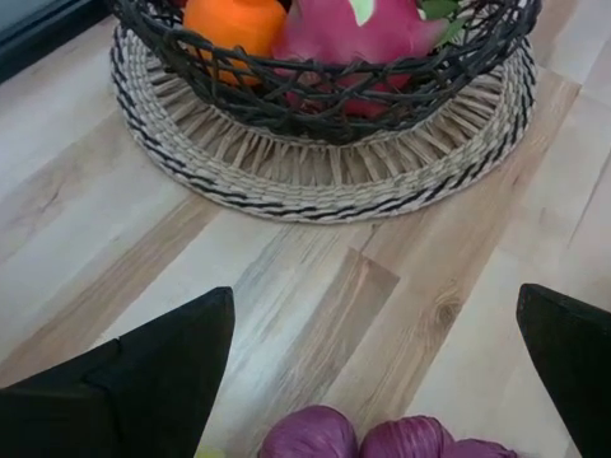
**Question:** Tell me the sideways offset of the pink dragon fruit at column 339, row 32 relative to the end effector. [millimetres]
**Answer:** left: 11 millimetres

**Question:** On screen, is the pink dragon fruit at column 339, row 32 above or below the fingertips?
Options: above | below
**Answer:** above

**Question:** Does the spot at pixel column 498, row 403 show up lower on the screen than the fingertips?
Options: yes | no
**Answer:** yes

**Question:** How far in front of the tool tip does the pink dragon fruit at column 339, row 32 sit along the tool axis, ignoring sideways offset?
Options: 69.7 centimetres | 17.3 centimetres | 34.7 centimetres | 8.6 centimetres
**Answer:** 17.3 centimetres

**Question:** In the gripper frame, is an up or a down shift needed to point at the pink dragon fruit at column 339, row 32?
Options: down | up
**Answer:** up

